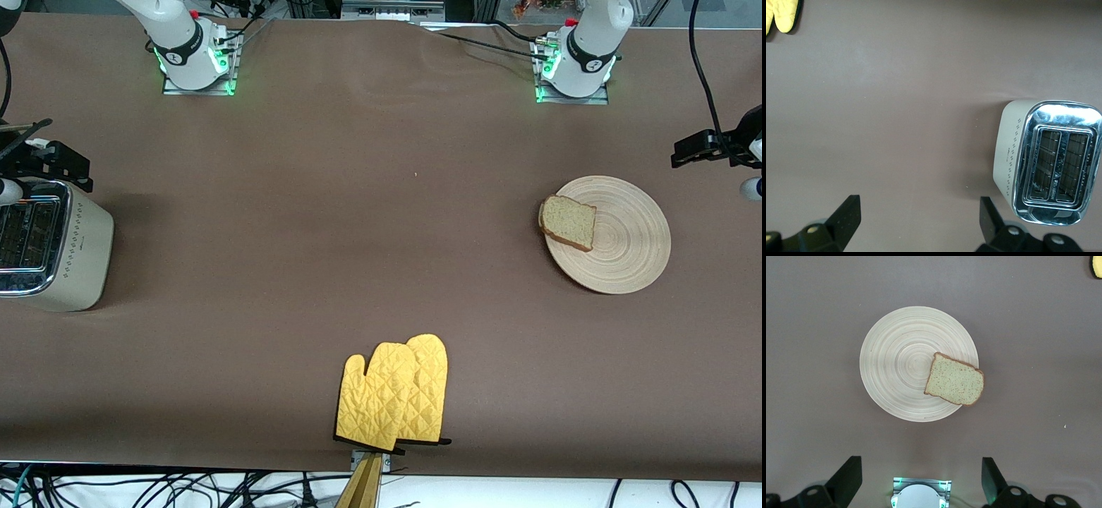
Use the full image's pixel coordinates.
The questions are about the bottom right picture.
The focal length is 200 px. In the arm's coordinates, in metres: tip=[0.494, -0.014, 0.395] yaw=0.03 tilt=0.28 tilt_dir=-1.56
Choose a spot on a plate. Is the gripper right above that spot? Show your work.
Plate: pixel (900, 357)
Where the gripper would land: (931, 354)
Error right in the image ≈ -0.082 m
Error up in the image ≈ -0.007 m
Image right, in the arm's axes = (cos(yaw), sin(yaw)) = (cos(0.03), sin(0.03)) = (1.000, 0.030)
Image up, in the arm's axes = (-sin(yaw), cos(yaw)) = (-0.030, 1.000)
Move = error right × image right + error up × image up = -0.082 × (1.000, 0.030) + (-0.007) × (-0.030, 1.000) = (-0.082, -0.009) m
Target = tip + move = (0.494, -0.014) + (-0.082, -0.009) = (0.412, -0.023) m
Length of the move = √((-0.082)² + (-0.009)²) = 0.082 m
Lined up (within 0.02 m)? 0.082 ≥ 0.02, so no
